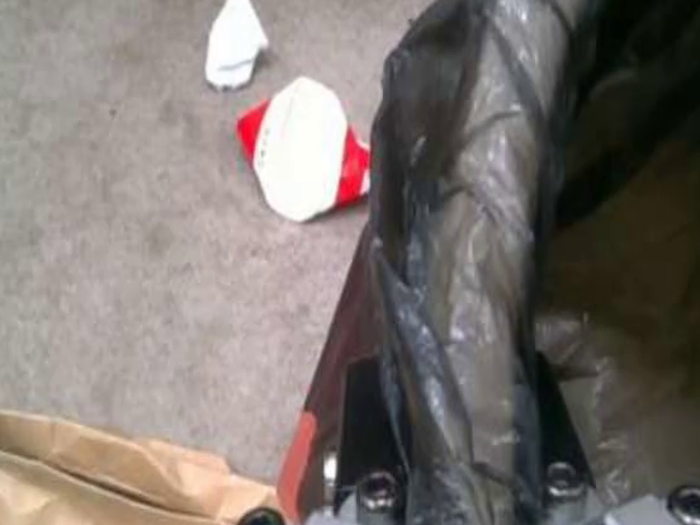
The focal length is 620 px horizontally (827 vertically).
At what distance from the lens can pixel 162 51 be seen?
0.702m

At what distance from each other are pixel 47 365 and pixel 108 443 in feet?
0.335

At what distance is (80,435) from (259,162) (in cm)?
26.3

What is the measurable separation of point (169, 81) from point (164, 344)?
26.6 cm

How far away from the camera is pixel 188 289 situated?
0.521 metres

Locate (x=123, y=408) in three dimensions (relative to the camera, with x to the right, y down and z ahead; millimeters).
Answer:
(-163, 80, 457)

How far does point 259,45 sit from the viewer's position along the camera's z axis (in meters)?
0.706

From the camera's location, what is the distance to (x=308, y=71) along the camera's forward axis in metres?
0.725

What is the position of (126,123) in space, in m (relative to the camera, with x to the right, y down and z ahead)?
(-0.215, -0.099, 0.623)

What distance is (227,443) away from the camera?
0.456 m

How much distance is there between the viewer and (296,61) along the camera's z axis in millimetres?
734

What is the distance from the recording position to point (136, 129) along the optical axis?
0.618 metres

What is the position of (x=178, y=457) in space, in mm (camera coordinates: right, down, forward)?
(-113, 97, 415)

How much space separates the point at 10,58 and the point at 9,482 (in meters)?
0.388

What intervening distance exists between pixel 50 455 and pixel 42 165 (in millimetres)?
249

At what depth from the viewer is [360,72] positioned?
2.431 ft

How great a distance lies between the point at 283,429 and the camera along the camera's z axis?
0.473 metres
